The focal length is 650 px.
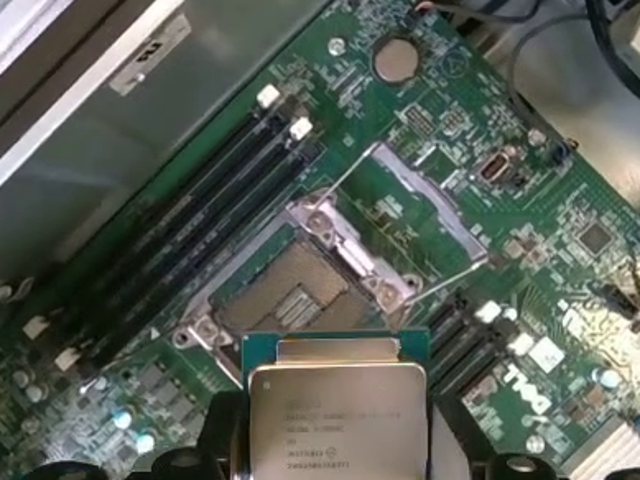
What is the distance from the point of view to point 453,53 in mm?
299

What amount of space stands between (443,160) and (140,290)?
152mm

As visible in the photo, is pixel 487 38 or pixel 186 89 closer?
pixel 186 89

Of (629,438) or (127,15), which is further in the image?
(629,438)

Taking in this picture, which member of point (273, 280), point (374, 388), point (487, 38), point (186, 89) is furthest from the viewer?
point (487, 38)

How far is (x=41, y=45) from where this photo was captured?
0.145 meters

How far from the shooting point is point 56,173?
0.682 ft

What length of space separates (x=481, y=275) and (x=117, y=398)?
0.179 metres

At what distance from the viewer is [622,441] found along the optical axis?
29.3 centimetres

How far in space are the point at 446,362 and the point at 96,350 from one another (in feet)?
0.530

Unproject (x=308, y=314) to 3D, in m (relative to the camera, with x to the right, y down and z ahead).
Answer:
(-0.006, 0.034, 0.293)

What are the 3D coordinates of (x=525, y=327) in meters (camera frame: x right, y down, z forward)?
(0.093, 0.040, 0.301)

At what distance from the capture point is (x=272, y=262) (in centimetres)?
29.3

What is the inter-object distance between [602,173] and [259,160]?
0.163m

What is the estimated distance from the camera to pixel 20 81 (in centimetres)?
14.6

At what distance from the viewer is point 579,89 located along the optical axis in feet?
1.028

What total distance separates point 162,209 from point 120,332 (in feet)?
0.200

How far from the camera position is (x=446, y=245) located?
0.300 m

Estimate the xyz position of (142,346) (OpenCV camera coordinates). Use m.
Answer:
(-0.083, 0.050, 0.299)

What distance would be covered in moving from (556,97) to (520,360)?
4.94 inches

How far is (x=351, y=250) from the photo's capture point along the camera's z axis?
290 millimetres

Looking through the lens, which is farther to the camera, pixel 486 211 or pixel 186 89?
pixel 486 211

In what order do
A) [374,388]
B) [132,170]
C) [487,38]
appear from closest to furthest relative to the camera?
[374,388]
[132,170]
[487,38]
